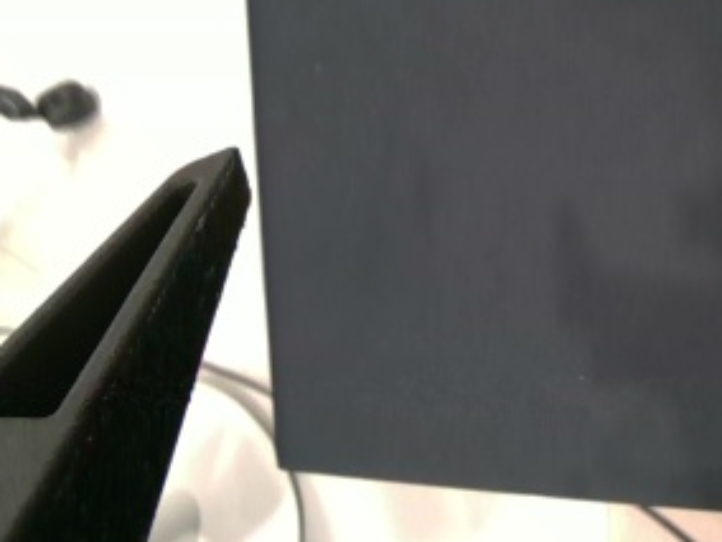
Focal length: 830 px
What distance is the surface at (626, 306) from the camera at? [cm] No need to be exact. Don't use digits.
Thirty-five centimetres
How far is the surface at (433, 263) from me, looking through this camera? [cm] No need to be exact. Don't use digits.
Thirty-nine centimetres
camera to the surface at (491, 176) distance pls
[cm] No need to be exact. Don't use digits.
Thirty-seven centimetres
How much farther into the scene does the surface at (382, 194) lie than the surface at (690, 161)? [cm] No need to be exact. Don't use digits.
Seven centimetres
